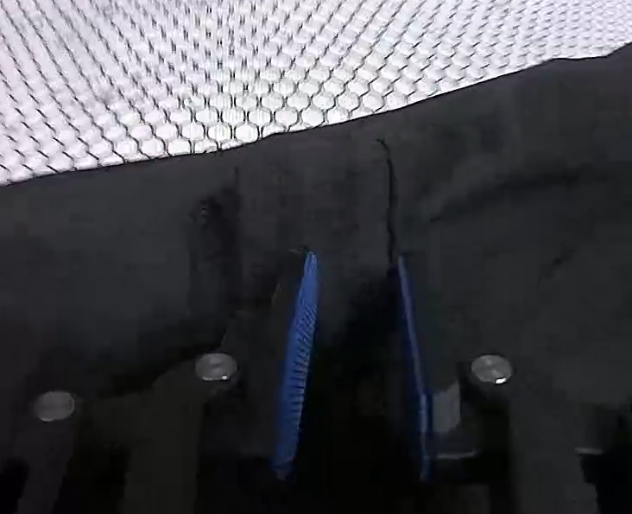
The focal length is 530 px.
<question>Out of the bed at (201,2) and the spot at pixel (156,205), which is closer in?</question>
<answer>spot at pixel (156,205)</answer>
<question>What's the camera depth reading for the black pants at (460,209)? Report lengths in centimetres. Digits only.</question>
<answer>17.6</answer>
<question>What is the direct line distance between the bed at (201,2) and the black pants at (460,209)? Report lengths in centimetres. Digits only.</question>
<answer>17.1</answer>
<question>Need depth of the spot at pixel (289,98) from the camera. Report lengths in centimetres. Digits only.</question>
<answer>22.1</answer>
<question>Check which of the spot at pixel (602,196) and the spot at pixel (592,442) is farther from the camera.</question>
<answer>spot at pixel (602,196)</answer>
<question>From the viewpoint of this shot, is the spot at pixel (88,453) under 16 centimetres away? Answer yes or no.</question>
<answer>yes</answer>
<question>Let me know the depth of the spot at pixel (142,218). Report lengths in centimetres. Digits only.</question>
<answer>16.7</answer>
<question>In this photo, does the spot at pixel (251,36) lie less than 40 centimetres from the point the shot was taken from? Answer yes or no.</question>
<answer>yes</answer>
